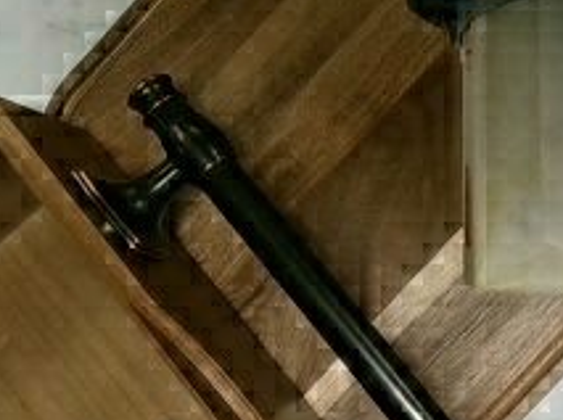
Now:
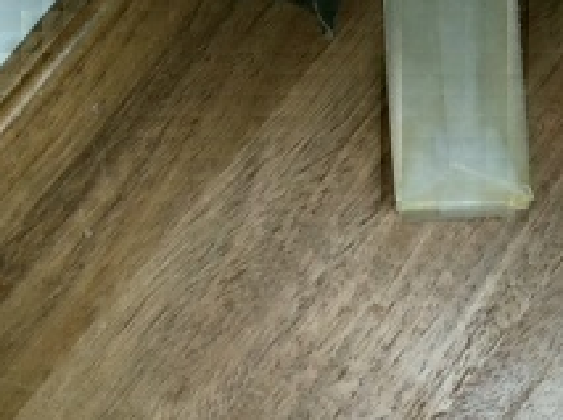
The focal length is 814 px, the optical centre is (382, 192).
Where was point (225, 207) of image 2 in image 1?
out of view
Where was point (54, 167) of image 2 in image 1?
out of view
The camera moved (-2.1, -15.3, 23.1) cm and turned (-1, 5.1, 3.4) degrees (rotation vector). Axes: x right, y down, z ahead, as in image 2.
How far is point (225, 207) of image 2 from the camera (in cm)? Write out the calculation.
Same point in image 1: out of view, so can't triangulate
Depth by eye ≈ 22.3 cm
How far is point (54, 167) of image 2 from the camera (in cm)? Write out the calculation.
Same point in image 1: out of view, so can't triangulate
Depth by eye ≈ 22.6 cm
